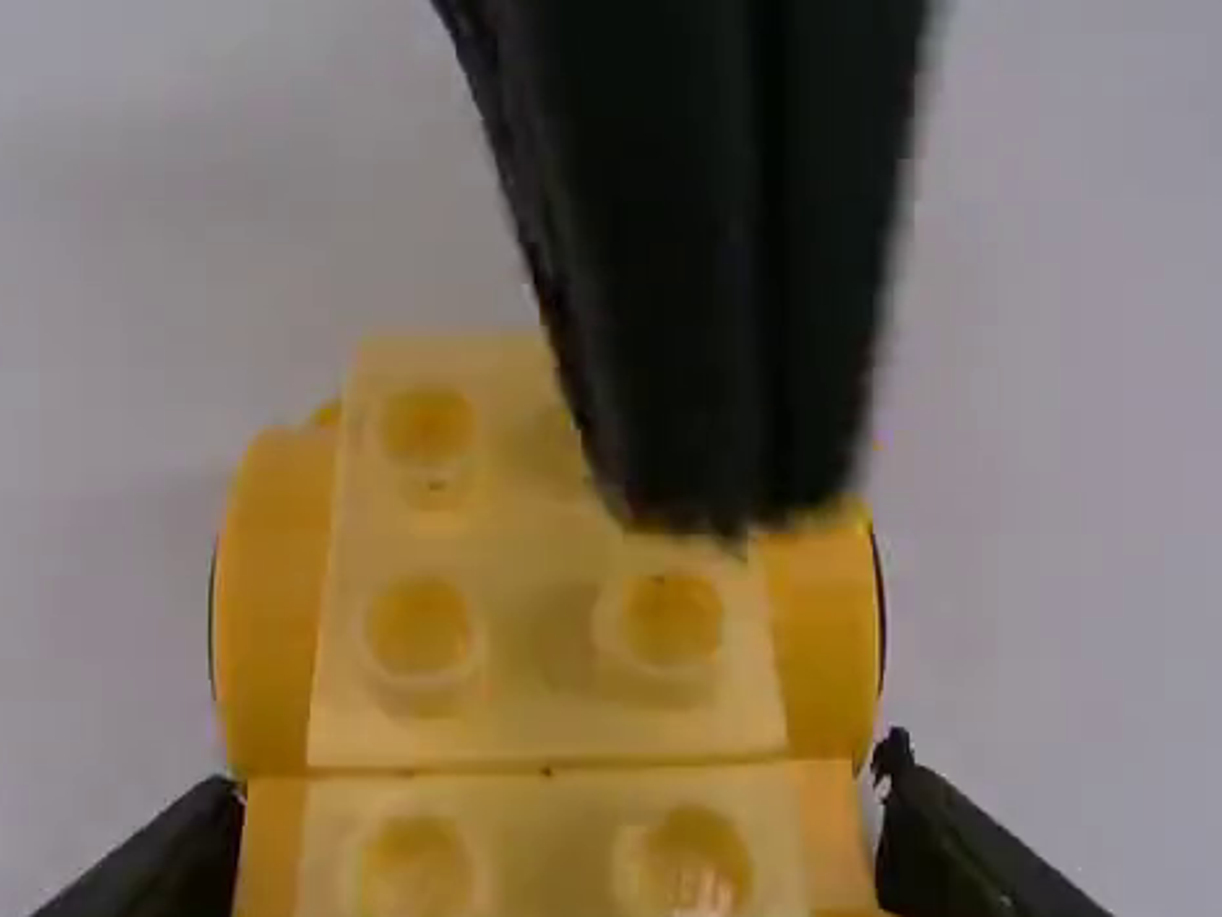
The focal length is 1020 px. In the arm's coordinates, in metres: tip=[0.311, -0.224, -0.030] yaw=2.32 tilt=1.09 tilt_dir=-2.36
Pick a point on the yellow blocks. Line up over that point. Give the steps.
Yellow blocks: at (535, 699)
Going straight down, the gripper lands at: (566, 829)
Offset right in the picture ≈ 0.000 m
Offset up in the picture ≈ -0.003 m
Picture right, in the arm's axes = (cos(yaw), sin(yaw)) = (cos(2.32), sin(2.32)) = (-0.681, 0.732)
Picture up, in the arm's axes = (-sin(yaw), cos(yaw)) = (-0.732, -0.681)
Move = offset right × picture right + offset up × picture up = 0.000 × (-0.681, 0.732) + (-0.003) × (-0.732, -0.681) = (0.002, 0.002) m
Goal = tip + move = (0.311, -0.224) + (0.002, 0.002) = (0.313, -0.222) m
Length of the move = √(0.002² + 0.002²) = 0.003 m
Lined up to begin with (within 0.02 m)? 0.003 < 0.02, so yes
